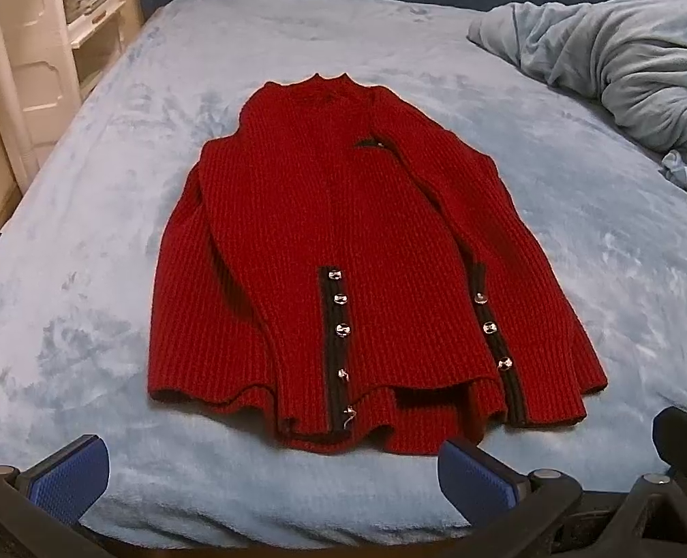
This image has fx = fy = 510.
Input: How much is the distance from the point at (155, 300) to the light-blue fleece-covered bed @ (52, 285)? In millimetres, please. A rough figure will do. Number only.
Output: 119
Input: How far back from the lens is the point at (75, 124)? In millimetres, please. A rough figure will do. Number only.
Output: 693
Input: Would you say the point at (396, 136) or the light-blue fleece-covered bed @ (52, 285) is farther from the camera?
Output: point at (396, 136)
Input: For this image, is the point at (477, 67) less than 2000 mm away from the camera? Write 1 for yes and 0 for no.
Output: 1
Input: Check: the point at (210, 20) nearer than 3000 mm to camera? Write 1 for yes and 0 for no.
Output: 1
Input: Which is closer to the camera if you compare the point at (386, 9) and the point at (155, 300)?
Output: point at (155, 300)
Input: How far does the camera sit from the point at (443, 348)? In millimetres, please. A rough figure will do. Number only.
Output: 410
Input: How distant is the point at (75, 124) from the point at (210, 20)? In millimetres, please. A rough figure will do. Number only.
Output: 578
